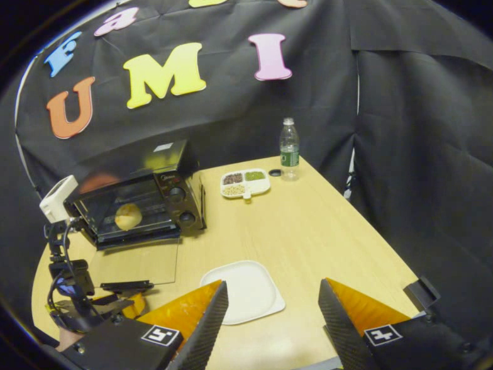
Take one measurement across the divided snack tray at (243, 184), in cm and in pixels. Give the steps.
Physical size ≈ 15.8 cm
Edges: (220, 188), (269, 180)
Size in the image = √((269 − 220)² + (188 − 180)²) = 50 px
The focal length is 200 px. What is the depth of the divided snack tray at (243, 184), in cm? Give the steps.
Distance = focal length × physical size / size in the image = 200 × 15.8 / 50 = 63.2 cm
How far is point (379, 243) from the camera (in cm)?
41.5
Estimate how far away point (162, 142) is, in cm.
75.2
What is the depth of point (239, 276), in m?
0.377
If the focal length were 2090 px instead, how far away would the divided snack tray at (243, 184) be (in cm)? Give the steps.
Distance = focal length × physical size / size in the image = 2090 × 15.8 / 50 = 660.4 cm
